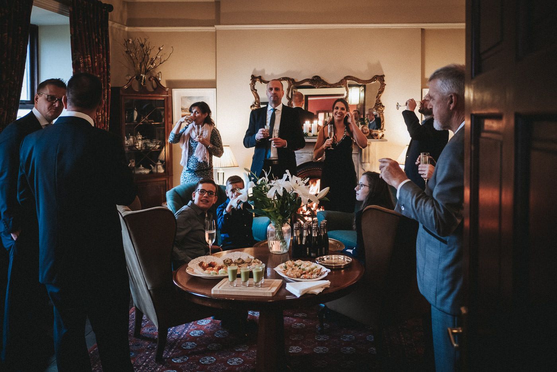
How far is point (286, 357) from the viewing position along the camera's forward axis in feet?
8.40

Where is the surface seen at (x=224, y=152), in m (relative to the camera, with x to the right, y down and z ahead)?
(-0.72, -0.44, 5.80)

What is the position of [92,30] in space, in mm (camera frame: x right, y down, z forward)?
(-2138, -1787, 4980)

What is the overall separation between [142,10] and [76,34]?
1.76m

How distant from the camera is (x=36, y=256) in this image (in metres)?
2.53

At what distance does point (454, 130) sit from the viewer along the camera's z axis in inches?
64.4

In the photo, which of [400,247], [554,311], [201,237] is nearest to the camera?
[554,311]

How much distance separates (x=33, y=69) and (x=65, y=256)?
3.67 m

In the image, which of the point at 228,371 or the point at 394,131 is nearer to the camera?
the point at 228,371

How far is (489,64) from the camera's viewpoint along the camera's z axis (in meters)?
0.83

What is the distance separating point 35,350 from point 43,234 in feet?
3.81

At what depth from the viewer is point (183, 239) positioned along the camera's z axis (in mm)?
3055

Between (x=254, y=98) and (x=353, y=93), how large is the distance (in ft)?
4.65

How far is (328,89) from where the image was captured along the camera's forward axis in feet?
20.2

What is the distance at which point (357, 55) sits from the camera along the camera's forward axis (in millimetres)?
6117

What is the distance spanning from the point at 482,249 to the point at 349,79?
5509mm

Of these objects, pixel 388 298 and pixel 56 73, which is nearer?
pixel 388 298

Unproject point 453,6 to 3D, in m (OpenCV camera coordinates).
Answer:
(2.45, -2.50, 6.05)

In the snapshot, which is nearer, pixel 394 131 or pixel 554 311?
pixel 554 311

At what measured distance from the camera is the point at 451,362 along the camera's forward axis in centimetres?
142

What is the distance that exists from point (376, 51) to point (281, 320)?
478cm

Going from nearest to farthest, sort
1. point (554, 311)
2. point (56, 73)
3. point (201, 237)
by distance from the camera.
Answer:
point (554, 311)
point (201, 237)
point (56, 73)

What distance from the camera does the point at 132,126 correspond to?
5734 mm
